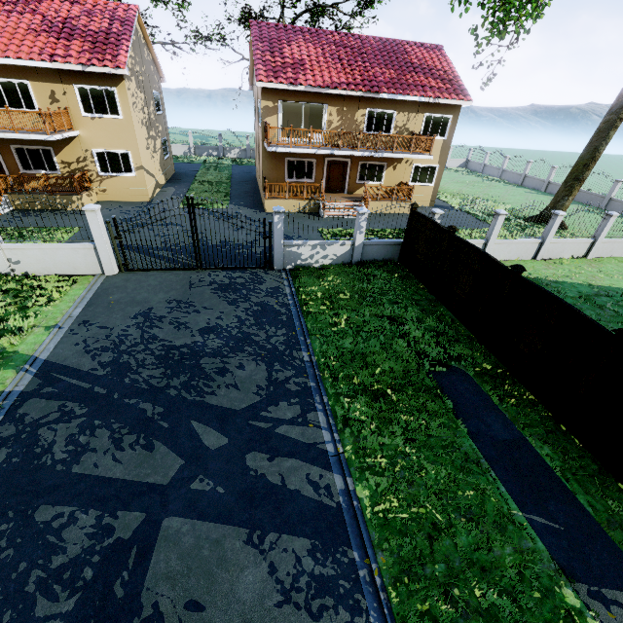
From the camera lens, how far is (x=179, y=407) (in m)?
6.98

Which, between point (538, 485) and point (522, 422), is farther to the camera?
point (522, 422)

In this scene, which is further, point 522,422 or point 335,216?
point 335,216

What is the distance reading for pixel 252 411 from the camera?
7.04m

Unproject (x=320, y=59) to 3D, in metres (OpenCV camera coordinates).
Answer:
(0.56, -15.20, 18.81)

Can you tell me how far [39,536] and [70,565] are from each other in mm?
763

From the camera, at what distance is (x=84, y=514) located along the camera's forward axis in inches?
201

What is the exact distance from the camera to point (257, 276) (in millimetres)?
12383

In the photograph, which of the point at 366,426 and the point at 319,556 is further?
the point at 366,426

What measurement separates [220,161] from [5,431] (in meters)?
33.5

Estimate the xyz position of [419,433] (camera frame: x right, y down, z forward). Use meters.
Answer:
(2.30, 2.62, 6.67)

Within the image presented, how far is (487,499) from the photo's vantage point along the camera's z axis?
18.6 feet

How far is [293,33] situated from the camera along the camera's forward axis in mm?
19922

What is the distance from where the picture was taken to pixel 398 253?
1394cm

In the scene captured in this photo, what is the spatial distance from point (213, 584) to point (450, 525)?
152 inches

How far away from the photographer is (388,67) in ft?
64.7

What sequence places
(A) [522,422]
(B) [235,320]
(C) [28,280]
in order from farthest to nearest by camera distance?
(C) [28,280] → (B) [235,320] → (A) [522,422]

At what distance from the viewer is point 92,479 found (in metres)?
5.58

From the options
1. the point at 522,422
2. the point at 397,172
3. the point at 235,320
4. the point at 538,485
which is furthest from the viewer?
the point at 397,172

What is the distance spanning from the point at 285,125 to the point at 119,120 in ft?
39.2

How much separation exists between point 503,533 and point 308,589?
3.35 m

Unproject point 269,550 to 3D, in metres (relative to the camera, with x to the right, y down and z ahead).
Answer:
(-0.66, 3.74, 4.88)

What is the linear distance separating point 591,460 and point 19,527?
34.3ft
